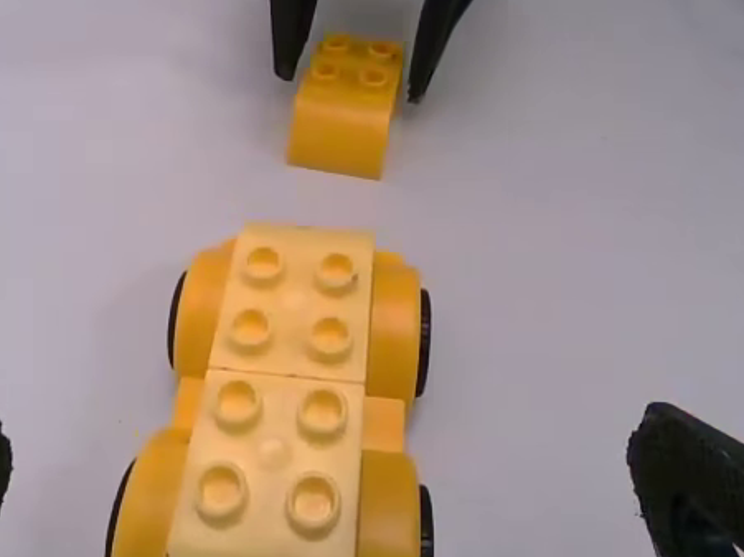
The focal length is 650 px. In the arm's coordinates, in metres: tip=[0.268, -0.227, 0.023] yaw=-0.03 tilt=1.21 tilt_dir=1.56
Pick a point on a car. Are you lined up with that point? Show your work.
Car: at (291, 381)
Where the gripper would land if lowered vertically: (321, 492)
Gap right in the picture ≈ -0.006 m
Gap up in the picture ≈ 0.022 m
Picture right, in the arm's axes = (cos(yaw), sin(yaw)) = (cos(-0.03), sin(-0.03)) = (1.000, -0.030)
Picture up, in the arm's axes = (-sin(yaw), cos(yaw)) = (0.030, 1.000)
Move = gap right * picture right + gap up * picture up = -0.006 * (1.000, -0.030) + 0.022 * (0.030, 1.000) = (-0.005, 0.022) m
New position = tip + move = (0.268, -0.227) + (-0.005, 0.022) = (0.263, -0.205) m
Distance to move = sqrt((-0.005)^2 + 0.022^2) = 0.023 m
Lined up (within 0.02 m)? 0.023 >= 0.02, so no
